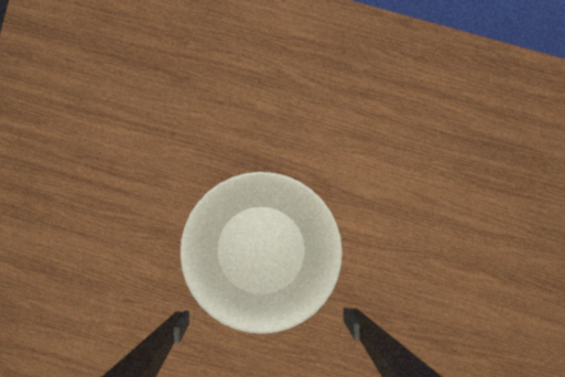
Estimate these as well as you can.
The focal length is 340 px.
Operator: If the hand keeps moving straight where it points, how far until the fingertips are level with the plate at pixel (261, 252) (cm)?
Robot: about 20.8 cm
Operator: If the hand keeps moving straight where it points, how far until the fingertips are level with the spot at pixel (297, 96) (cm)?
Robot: about 21.8 cm
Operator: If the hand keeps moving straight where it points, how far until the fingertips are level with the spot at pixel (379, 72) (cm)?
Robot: about 21.9 cm
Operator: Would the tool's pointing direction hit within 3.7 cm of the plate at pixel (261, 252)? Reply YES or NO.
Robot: YES
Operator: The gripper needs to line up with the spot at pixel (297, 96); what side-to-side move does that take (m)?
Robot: 0.036 m to the right
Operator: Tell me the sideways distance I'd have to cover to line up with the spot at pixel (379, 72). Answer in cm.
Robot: 12.1 cm to the right
